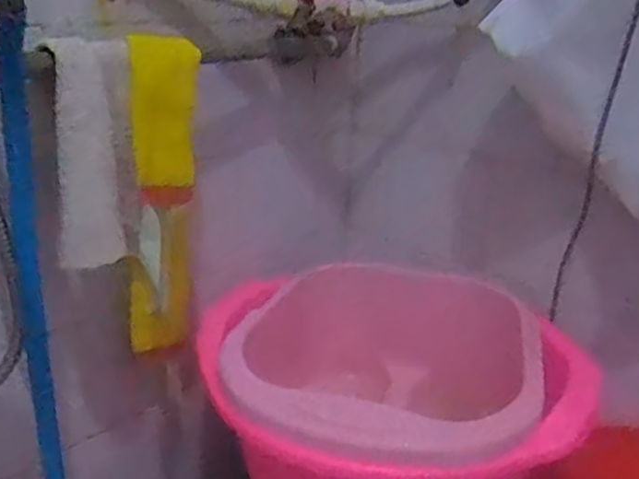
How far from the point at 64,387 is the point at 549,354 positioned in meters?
0.529

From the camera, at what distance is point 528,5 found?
654 millimetres

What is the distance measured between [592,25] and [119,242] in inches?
18.91

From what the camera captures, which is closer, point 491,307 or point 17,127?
point 17,127

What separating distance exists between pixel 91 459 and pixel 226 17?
531 mm

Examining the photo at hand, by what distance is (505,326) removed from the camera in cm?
85.2

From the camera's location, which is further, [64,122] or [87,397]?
[87,397]

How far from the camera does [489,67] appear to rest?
31.79 inches

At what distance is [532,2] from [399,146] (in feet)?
1.114

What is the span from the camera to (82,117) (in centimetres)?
56.0

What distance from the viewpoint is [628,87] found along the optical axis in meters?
0.687

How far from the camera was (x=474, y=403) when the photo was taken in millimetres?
891

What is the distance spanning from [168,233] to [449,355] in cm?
42.3

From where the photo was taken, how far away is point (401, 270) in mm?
851

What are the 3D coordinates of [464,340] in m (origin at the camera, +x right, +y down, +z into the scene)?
(0.185, 0.129, 0.871)

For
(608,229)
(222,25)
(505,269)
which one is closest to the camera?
(222,25)

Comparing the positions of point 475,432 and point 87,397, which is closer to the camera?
point 475,432

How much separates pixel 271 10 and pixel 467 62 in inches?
10.07

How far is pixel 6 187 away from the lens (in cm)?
52.4

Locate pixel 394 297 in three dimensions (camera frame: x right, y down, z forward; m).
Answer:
(0.094, 0.074, 0.859)

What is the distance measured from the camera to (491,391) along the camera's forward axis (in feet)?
2.894

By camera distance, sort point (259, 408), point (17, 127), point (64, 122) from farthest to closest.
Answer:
point (259, 408) → point (64, 122) → point (17, 127)

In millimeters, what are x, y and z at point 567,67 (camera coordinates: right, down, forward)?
(242, -168, 668)
